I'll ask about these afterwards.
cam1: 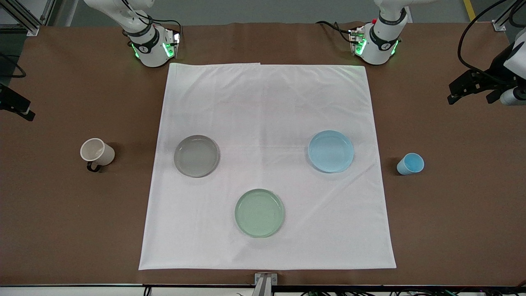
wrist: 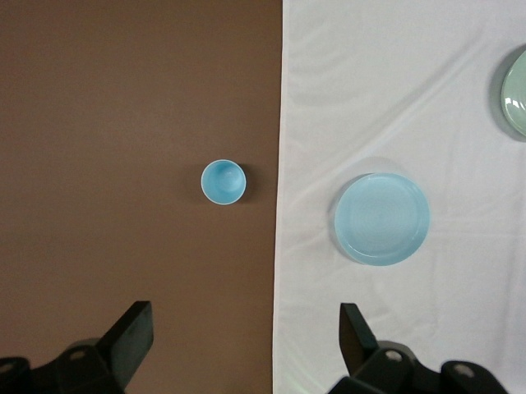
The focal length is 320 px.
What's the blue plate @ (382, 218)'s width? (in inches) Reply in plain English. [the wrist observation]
The estimated width of the blue plate @ (382, 218) is 8 inches.
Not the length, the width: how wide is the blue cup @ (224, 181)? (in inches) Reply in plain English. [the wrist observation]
For the blue cup @ (224, 181), the width is 3 inches.
